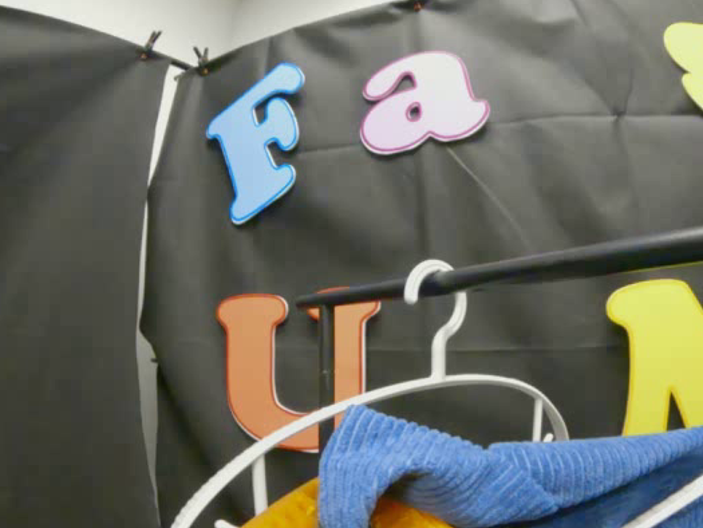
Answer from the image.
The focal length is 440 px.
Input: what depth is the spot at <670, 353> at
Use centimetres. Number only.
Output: 40.2
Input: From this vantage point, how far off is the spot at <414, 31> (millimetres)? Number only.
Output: 674
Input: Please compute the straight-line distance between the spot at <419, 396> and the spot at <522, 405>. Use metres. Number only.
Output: 0.139
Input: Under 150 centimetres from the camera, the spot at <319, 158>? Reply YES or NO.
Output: YES
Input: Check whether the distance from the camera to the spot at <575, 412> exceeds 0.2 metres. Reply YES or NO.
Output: YES
